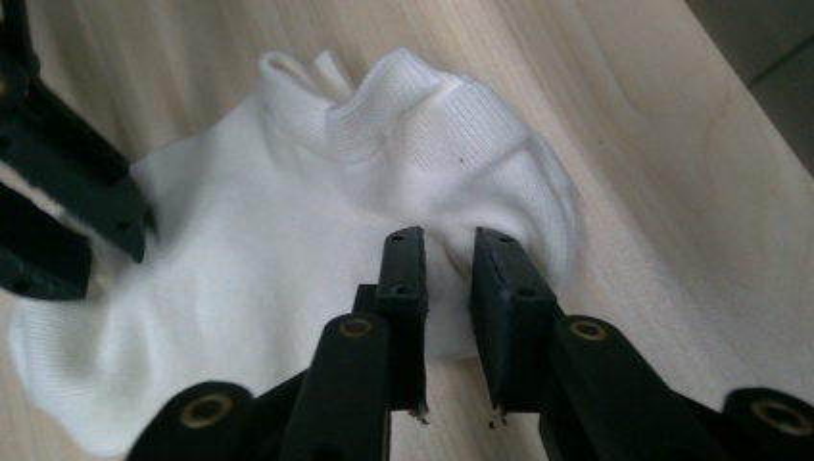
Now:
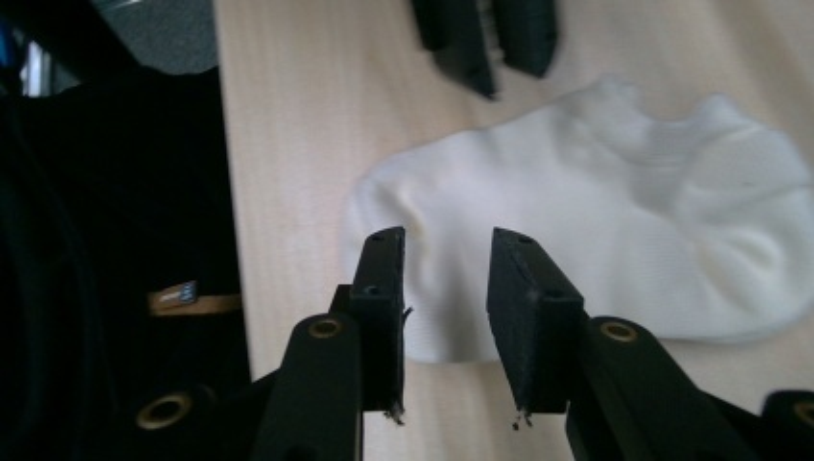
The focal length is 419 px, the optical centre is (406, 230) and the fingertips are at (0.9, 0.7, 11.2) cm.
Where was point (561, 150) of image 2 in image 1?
[271, 155]
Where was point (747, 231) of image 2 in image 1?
[483, 213]
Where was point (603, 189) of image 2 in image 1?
[321, 195]
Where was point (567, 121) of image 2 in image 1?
[265, 119]
